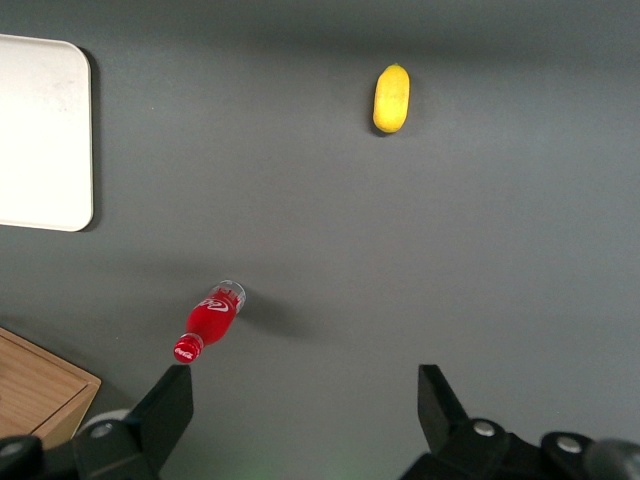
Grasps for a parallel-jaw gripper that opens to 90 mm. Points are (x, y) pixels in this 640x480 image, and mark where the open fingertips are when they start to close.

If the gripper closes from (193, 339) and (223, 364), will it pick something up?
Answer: No

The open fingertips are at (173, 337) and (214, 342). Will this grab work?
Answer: Yes

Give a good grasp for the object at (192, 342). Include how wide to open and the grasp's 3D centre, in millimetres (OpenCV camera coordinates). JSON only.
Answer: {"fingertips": [[173, 337], [213, 342]], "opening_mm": 48, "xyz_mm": [-155, 118, 456]}

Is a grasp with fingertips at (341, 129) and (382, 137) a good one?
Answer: No

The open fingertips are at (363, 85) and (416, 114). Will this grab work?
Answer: Yes

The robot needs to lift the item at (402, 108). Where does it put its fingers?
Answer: [[366, 98], [411, 101]]

